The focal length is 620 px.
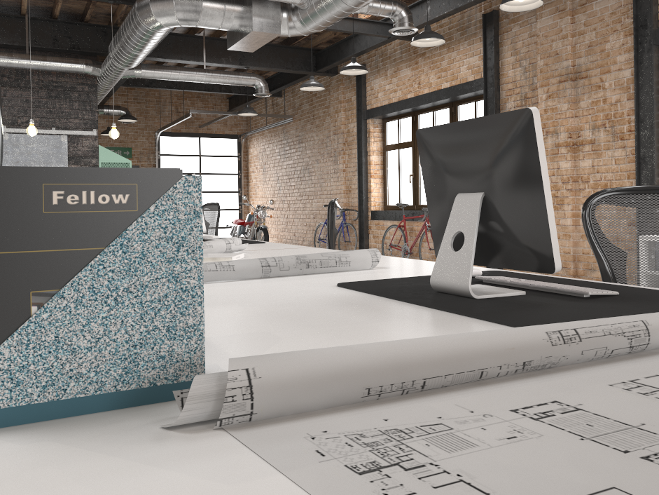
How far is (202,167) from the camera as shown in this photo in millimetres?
16164

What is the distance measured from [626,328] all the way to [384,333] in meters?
0.44

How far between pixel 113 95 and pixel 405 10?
33.7 feet

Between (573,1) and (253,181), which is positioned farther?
(253,181)

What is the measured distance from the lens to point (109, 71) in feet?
30.3

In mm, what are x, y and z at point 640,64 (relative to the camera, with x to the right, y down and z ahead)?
(3163, -1855, 6219)

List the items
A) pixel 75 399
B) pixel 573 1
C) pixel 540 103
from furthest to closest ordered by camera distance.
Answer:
pixel 540 103
pixel 573 1
pixel 75 399

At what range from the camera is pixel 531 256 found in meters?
1.59

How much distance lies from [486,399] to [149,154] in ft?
51.3

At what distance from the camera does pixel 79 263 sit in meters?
0.78

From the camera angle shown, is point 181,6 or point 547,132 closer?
point 181,6

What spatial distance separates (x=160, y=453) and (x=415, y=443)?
0.27m

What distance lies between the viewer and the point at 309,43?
11787mm

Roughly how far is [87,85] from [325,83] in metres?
4.61

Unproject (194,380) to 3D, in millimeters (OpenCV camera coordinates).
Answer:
(-159, 156, 742)

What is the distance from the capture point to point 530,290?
1.77 m

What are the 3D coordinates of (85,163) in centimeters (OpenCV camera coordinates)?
(-402, -138, 1015)

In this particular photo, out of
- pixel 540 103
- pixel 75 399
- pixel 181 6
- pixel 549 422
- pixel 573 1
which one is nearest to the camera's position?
pixel 549 422

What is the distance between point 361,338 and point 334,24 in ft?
27.6

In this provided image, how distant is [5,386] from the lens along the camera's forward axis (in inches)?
29.4

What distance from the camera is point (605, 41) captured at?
6618mm

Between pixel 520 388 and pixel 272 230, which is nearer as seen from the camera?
pixel 520 388

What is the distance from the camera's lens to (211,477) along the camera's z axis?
23.9 inches
